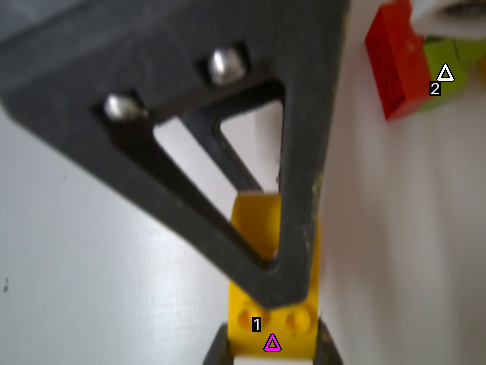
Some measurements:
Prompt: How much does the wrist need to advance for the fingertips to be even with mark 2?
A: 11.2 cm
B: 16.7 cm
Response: A

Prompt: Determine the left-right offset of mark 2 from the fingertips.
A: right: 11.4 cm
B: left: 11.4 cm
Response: A

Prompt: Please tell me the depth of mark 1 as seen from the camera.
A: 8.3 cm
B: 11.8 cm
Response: A

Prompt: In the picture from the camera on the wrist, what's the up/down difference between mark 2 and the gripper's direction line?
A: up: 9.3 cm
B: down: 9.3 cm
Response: A

